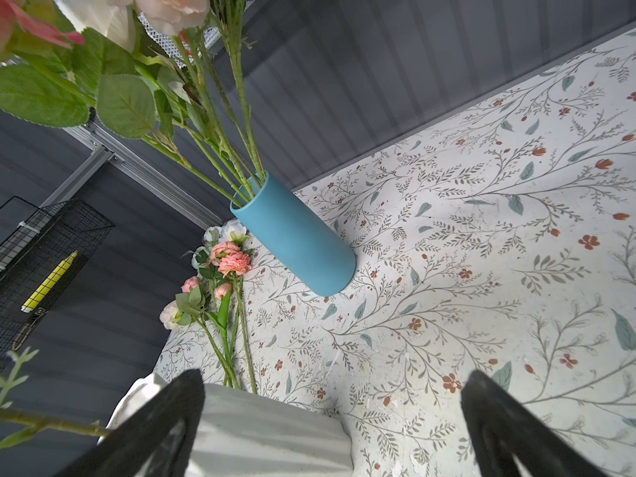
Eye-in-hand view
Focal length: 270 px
Q: When packing items in order from the camera's right side to its left side, would the gripper be packed after the blue vase at [277, 217]?
A) no
B) yes
A: A
Q: To approach the white vase at [258, 436] from its side facing toward the gripper, should you come in from the left or right, in the camera's view?
A) left
B) right
A: B
Q: In the camera image, which side of the blue vase at [277, 217], right or left, is the one farther from the gripper?
A) left
B) right
A: A
